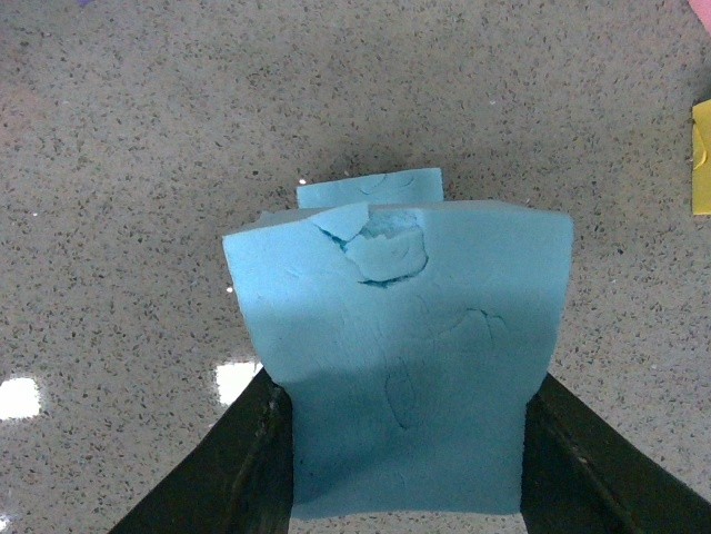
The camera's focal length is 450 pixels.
Q1. Is the point at x=302, y=78 or is the point at x=333, y=436 the farther one from the camera? Reply in plain English.
A1. The more distant is the point at x=302, y=78.

